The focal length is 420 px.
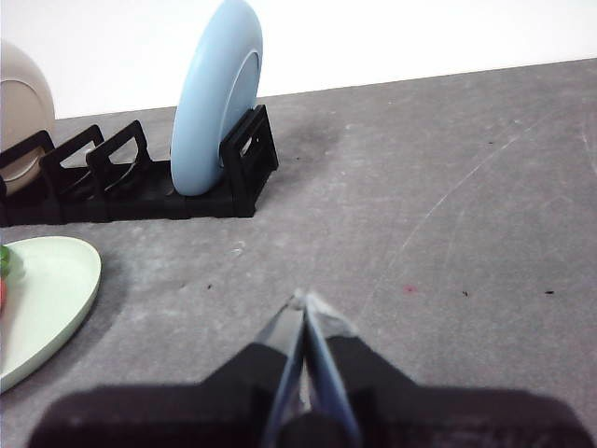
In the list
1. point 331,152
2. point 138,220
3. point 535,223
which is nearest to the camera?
point 535,223

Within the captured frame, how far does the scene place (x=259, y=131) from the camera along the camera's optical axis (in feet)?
1.546

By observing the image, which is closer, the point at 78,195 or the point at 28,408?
the point at 28,408

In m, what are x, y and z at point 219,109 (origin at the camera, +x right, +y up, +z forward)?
(-0.074, 0.097, 0.360)

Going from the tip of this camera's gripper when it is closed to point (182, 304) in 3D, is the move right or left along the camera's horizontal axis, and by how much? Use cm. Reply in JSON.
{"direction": "left", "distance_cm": 9.6}

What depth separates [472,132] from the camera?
0.508 metres

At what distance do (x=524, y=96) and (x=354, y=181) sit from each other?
0.301 meters

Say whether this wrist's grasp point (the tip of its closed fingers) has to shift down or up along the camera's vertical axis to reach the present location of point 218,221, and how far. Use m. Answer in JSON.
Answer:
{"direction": "up", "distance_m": 0.027}

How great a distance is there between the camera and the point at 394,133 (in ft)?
1.800

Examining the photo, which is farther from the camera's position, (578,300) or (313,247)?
(313,247)

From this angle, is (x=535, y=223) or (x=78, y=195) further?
(x=78, y=195)

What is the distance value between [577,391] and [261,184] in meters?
0.346

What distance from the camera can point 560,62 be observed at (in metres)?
0.674

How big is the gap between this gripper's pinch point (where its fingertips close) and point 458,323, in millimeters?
173

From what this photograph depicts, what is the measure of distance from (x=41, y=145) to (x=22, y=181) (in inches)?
2.01

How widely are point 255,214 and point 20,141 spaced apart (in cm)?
31.4

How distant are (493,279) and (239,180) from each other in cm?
24.1

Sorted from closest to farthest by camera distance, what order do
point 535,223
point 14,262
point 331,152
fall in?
1. point 535,223
2. point 14,262
3. point 331,152

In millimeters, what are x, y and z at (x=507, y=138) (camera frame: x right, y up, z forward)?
(228, 95, 477)

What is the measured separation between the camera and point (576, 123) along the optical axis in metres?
0.480

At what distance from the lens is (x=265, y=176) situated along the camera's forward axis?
488mm

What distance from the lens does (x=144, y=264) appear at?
1.259 ft

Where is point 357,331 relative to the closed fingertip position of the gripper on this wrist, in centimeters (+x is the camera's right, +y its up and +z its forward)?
(3.4, -4.6, 14.5)

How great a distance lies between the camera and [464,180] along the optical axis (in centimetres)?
41.7

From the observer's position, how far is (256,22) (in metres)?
0.386

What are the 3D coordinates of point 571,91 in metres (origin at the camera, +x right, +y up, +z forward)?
(0.354, 0.176, 0.562)

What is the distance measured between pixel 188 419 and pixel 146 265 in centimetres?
35.4
